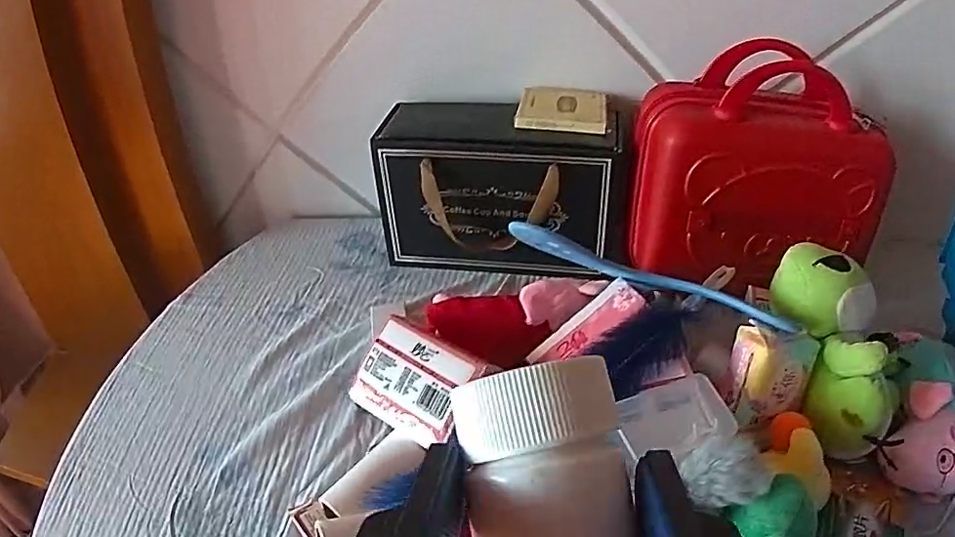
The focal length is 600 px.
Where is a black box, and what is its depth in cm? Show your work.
Location: (487, 172)
Edges: (376, 183), (627, 192)
Span in the image = √((627 − 376)² + (192 − 183)²) = 251 px
Actual span ≈ 28.7 cm
Depth = focal length × actual span ÷ span in the image = 600 × 28.7 ÷ 251 = 68.6 cm
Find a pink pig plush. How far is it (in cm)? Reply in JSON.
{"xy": [933, 454], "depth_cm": 47.0}
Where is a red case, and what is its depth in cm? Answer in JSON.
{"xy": [742, 172], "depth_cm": 57.8}
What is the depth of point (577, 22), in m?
0.654
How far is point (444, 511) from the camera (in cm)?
10.9
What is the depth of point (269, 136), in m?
0.760
